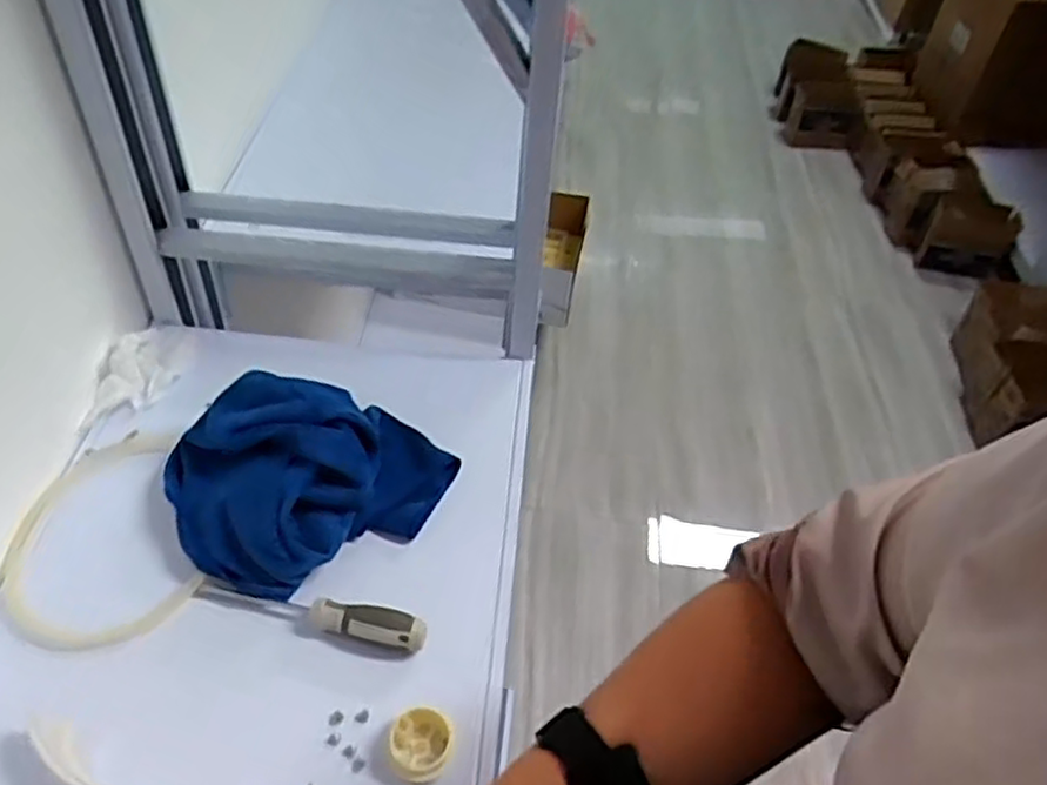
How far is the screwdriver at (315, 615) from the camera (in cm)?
63.1
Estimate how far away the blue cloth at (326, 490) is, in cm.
69.0
